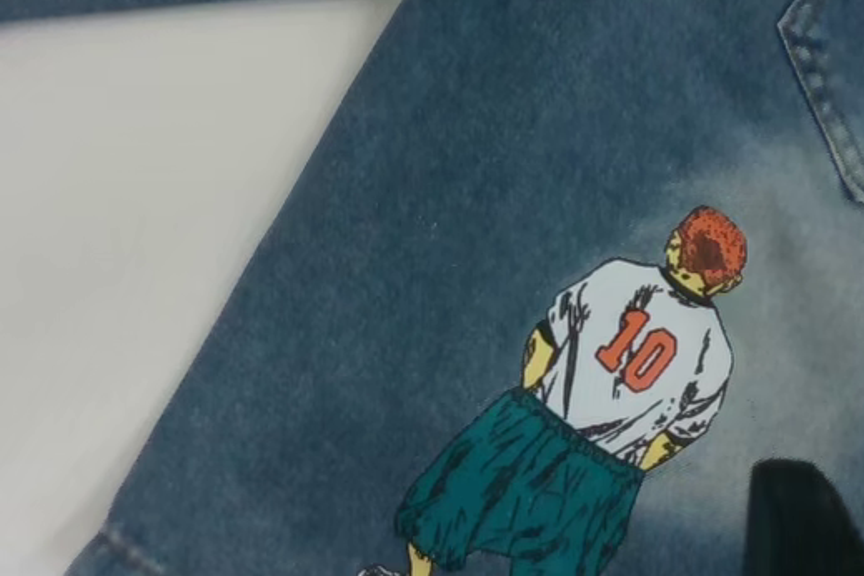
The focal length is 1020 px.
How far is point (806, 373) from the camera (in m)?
0.329
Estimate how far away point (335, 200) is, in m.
0.315
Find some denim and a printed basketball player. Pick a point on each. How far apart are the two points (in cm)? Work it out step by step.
Denim: pixel (586, 75), depth ~ 33.0 cm
Printed basketball player: pixel (626, 363), depth ~ 31.9 cm
Difference in the image plane ~ 9.4 cm
Depth difference = 33.0 - 31.9 = 1.1 cm
Straight-line distance = sqrt(difference in the image plane**2 + depth difference**2) = sqrt(9.4**2 + 1.1**2) = 9.5 cm
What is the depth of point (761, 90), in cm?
33.9
